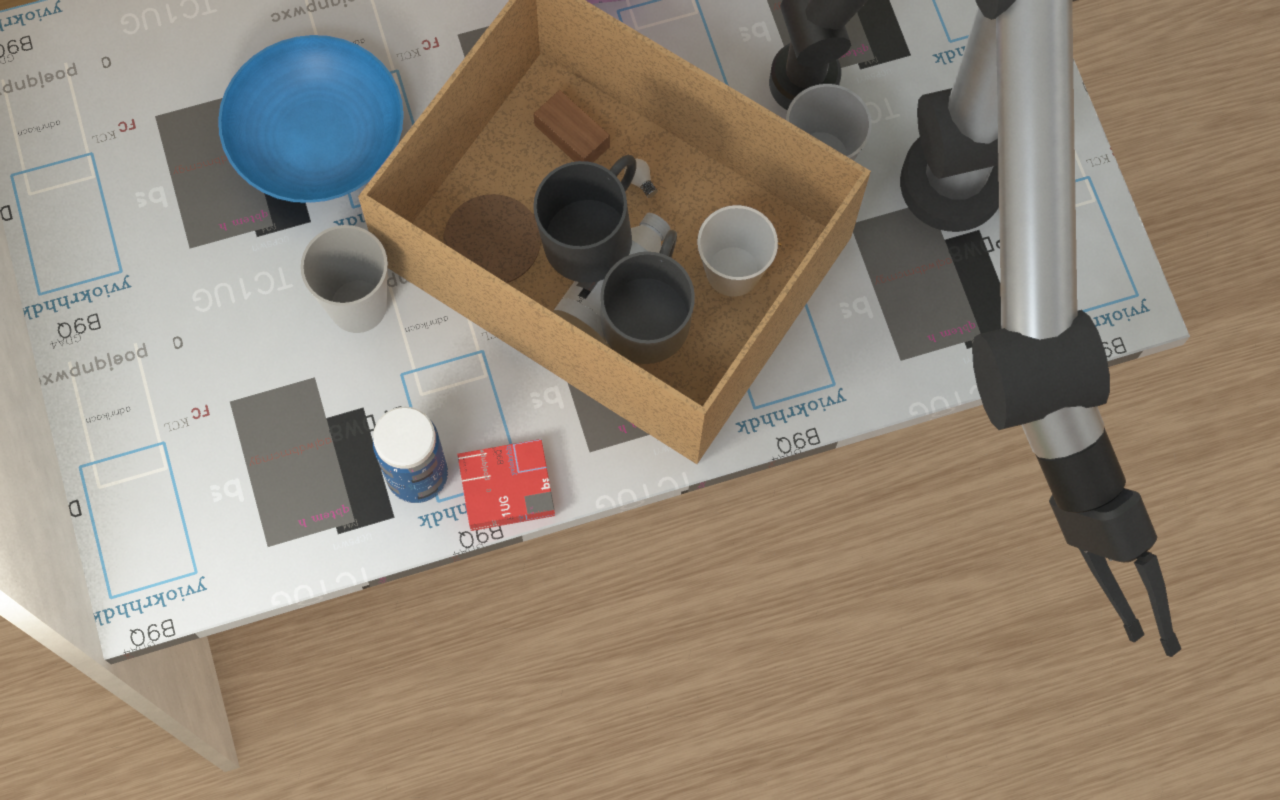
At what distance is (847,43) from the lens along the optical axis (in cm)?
202.4

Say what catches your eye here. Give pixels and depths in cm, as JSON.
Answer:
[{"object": "cup", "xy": [347, 276], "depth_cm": 207.1}, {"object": "mug", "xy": [647, 305], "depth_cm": 200.3}]

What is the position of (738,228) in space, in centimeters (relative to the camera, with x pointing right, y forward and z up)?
(10.2, 206.3, 17.8)

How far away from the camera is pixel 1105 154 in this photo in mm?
2143

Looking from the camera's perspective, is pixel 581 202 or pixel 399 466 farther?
pixel 581 202

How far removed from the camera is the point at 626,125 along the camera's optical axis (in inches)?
84.36

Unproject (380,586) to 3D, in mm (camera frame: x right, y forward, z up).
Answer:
(-357, 2738, -256)

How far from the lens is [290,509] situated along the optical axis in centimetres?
201.0

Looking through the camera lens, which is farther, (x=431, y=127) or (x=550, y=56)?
(x=550, y=56)

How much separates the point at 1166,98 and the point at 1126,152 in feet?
0.365

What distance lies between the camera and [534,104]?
7.050 ft

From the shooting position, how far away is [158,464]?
6.636 ft

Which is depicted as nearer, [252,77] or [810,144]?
[810,144]

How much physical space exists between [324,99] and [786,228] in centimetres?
51.6

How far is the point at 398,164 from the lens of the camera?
6.447 ft

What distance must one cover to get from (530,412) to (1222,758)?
47.05 inches

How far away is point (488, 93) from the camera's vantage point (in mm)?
2087

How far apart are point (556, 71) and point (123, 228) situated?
1.610 feet
